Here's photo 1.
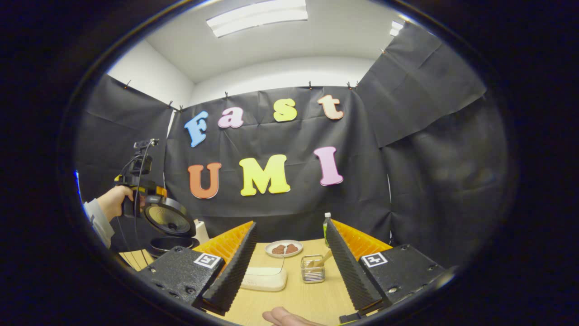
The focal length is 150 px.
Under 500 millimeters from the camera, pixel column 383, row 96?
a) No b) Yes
a
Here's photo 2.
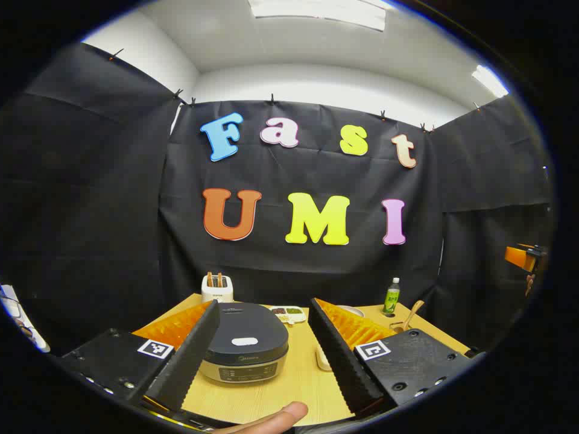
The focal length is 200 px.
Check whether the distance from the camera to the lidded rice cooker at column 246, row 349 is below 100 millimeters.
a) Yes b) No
b
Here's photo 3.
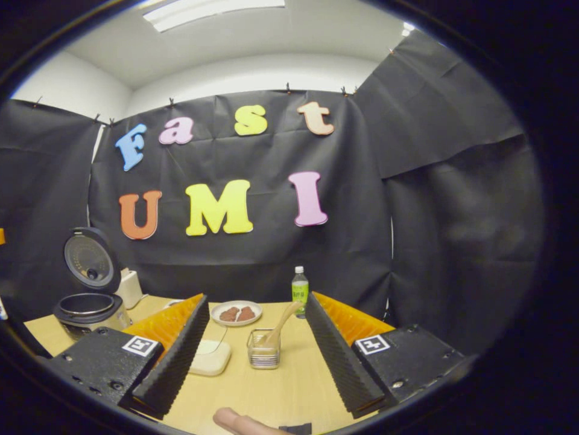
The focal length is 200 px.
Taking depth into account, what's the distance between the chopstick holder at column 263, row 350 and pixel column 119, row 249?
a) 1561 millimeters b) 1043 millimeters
b
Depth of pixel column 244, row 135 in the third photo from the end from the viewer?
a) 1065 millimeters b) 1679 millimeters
a
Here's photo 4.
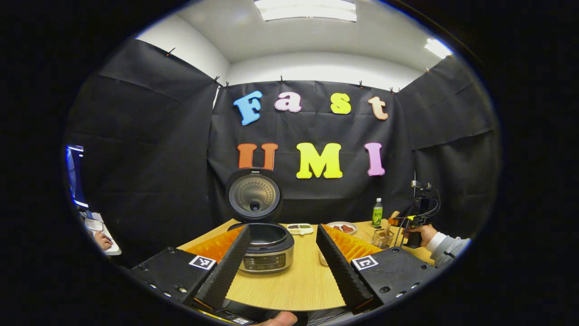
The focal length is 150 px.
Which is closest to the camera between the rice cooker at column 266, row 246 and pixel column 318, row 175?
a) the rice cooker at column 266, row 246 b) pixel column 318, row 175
a
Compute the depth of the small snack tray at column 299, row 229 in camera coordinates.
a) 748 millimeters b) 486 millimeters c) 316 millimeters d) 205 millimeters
a
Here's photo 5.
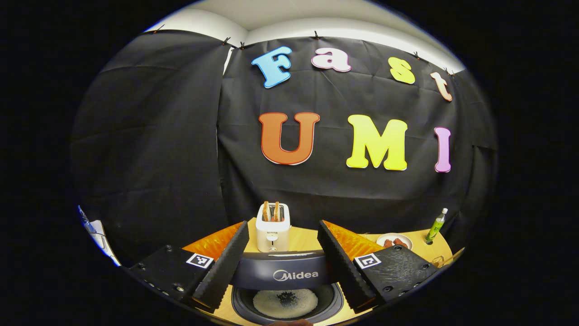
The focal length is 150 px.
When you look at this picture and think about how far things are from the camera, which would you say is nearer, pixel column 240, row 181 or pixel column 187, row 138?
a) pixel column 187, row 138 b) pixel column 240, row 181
a
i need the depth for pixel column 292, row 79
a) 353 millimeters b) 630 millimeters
b
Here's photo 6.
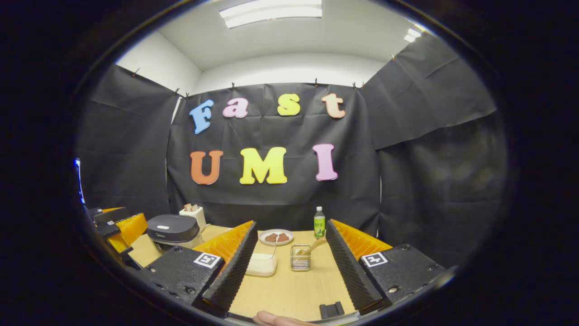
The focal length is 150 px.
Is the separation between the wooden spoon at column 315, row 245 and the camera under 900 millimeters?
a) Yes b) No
a
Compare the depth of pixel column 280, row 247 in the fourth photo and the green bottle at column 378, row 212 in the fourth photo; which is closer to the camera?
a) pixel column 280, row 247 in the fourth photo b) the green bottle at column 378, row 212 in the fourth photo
a
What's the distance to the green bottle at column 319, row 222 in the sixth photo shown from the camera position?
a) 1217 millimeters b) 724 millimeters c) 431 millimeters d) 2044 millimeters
b
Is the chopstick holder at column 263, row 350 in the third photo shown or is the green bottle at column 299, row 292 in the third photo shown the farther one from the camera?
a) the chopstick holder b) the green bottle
b
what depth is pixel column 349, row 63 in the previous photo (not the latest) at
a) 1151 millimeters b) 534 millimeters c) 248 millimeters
b
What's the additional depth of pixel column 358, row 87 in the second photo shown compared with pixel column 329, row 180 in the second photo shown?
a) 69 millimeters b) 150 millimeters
b
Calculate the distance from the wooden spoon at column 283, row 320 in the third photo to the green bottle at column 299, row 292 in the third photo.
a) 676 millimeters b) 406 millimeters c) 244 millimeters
c
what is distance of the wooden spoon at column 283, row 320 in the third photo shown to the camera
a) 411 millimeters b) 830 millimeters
a
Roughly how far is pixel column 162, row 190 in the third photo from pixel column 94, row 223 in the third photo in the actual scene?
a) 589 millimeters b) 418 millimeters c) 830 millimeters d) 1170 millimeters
a
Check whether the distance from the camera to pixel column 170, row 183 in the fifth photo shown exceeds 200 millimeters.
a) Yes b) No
a
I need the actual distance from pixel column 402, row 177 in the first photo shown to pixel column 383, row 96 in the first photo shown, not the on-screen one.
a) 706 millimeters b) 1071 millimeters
a
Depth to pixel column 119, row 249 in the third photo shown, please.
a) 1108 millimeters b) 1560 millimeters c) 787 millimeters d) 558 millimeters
c
